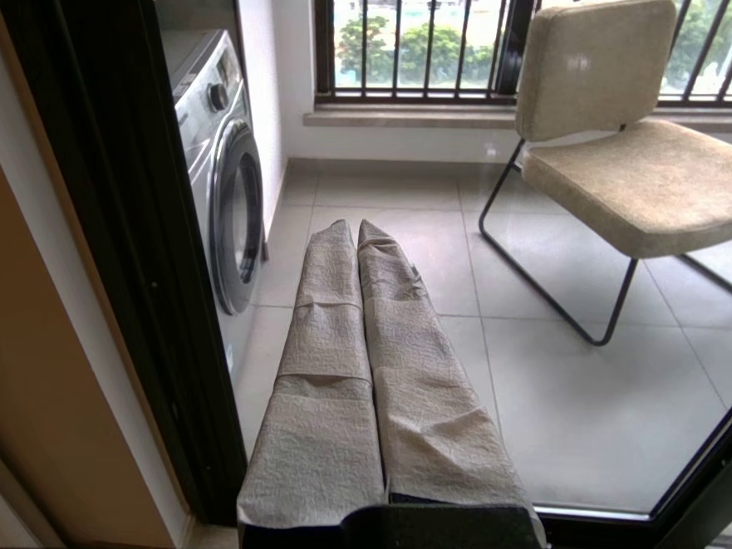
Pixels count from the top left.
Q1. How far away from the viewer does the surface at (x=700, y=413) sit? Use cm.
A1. approximately 147.3 cm

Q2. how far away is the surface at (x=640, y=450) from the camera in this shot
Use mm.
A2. approximately 1386 mm

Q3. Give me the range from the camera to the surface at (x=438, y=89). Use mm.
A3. approximately 2164 mm

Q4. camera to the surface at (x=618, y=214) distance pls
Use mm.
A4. approximately 1429 mm

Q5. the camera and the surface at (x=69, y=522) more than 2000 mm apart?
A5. no

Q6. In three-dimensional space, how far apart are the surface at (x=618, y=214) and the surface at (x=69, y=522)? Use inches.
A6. approximately 56.3 in

